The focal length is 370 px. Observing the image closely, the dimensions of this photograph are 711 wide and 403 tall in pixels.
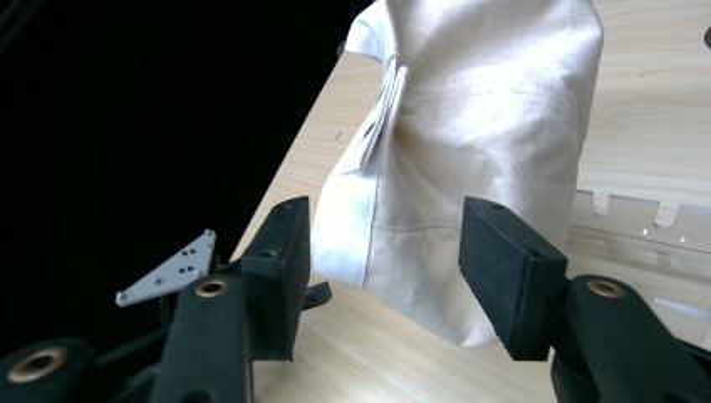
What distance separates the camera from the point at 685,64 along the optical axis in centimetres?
33.1

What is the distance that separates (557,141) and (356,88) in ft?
1.598

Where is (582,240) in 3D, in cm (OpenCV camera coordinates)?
(19.9, 3.5, 31.6)

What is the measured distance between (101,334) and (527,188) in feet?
4.126

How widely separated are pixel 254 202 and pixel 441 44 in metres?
1.199

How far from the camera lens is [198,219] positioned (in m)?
1.175

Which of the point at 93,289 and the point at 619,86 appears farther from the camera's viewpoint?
the point at 93,289

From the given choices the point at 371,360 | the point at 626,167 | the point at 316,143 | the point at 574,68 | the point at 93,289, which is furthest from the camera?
the point at 93,289

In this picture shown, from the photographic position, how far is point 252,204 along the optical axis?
1300mm

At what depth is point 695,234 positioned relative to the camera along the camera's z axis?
272mm

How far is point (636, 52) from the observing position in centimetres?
36.2

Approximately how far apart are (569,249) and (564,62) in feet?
0.671

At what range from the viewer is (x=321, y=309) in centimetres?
45.7

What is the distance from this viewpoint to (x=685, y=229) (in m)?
0.277

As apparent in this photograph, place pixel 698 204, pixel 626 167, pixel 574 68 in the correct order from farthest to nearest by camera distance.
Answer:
pixel 626 167, pixel 698 204, pixel 574 68

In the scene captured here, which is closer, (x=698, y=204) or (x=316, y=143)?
(x=698, y=204)

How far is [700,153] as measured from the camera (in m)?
0.294

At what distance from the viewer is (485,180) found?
17.8 cm

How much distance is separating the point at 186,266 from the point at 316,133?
36.8cm

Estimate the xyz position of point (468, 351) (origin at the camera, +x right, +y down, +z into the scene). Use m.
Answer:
(0.104, 0.138, 0.333)

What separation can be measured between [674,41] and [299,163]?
1.617ft

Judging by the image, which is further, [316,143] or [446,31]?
[316,143]

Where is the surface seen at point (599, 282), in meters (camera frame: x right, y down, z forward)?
(0.047, 0.016, 0.070)
